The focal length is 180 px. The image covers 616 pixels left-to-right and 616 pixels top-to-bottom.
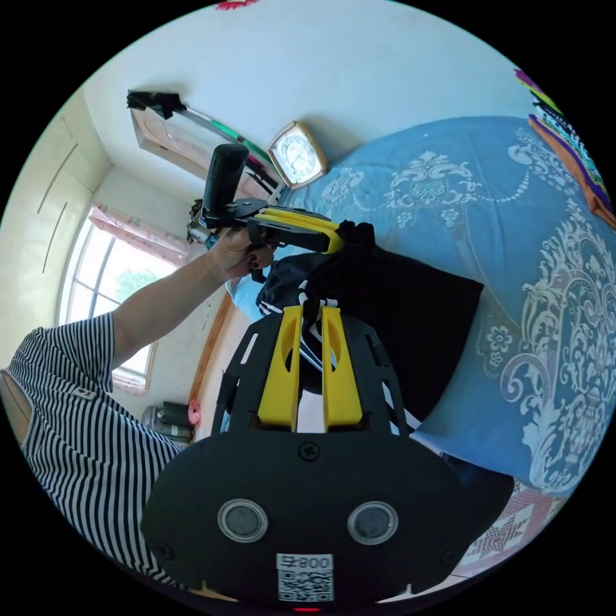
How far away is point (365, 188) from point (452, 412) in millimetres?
705

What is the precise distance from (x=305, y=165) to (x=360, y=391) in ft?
4.21

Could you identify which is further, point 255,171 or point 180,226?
point 180,226

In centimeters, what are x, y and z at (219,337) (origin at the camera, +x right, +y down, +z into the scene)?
(-174.2, 42.6, 314.0)

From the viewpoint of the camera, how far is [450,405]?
19.9 cm

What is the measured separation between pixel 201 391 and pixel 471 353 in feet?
13.01

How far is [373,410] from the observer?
2.41 inches

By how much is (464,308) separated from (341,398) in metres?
0.29

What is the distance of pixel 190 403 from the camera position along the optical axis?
2897 mm

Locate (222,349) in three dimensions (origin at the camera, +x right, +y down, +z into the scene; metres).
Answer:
(-1.493, 0.582, 2.784)

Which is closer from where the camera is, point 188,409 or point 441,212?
point 441,212

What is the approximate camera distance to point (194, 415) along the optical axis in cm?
268.1

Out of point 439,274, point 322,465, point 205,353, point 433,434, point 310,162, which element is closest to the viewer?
point 322,465

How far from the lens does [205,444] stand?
0.141 feet

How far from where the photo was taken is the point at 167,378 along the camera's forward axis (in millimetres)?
2725

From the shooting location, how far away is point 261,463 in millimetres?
41

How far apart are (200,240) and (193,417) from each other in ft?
10.35

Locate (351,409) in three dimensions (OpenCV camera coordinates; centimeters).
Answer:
(1.5, 3.6, 6.3)

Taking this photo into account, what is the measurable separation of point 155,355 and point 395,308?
387.0 centimetres

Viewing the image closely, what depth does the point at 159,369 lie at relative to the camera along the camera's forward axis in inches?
103.18

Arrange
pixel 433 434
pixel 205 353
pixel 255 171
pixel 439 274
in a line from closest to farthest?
pixel 433 434
pixel 439 274
pixel 255 171
pixel 205 353

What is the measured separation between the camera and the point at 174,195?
225.3cm

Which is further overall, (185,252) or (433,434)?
(185,252)
